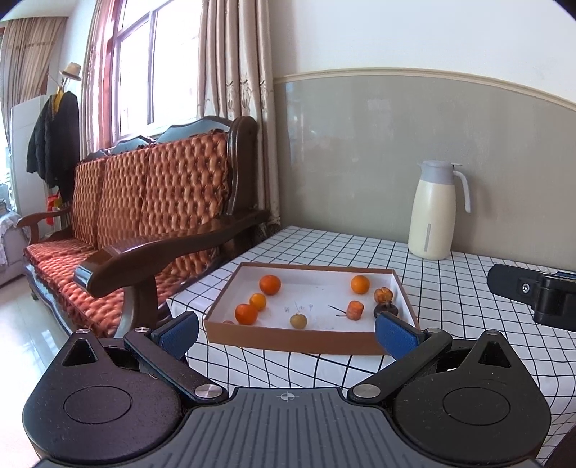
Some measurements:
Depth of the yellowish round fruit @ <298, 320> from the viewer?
That's 444 millimetres.
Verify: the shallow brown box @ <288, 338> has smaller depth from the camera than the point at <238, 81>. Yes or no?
Yes.
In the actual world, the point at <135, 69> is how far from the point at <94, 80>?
I get 375 millimetres.
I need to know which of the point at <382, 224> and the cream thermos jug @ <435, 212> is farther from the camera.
The point at <382, 224>, by depth.
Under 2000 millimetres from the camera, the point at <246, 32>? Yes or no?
Yes.
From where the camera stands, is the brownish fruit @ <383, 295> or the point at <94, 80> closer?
Looks like the brownish fruit @ <383, 295>.
